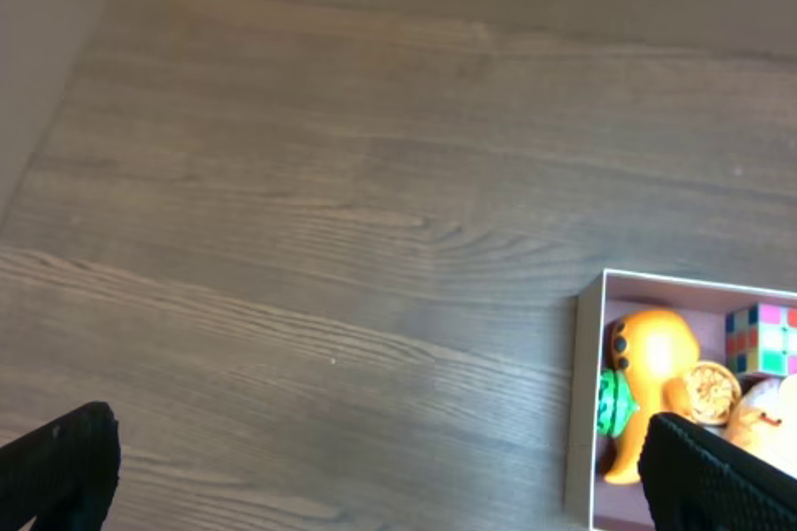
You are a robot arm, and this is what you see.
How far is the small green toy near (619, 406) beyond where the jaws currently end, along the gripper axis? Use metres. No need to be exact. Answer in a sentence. In the pointing direction, the distance still to close between the jaws and the small green toy near (619, 406) is 0.25 m.
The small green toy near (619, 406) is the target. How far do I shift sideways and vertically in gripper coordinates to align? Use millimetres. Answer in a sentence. To line the gripper up with the small green toy near (619, 406) in its own frame, it should move 184 mm right and 228 mm down.
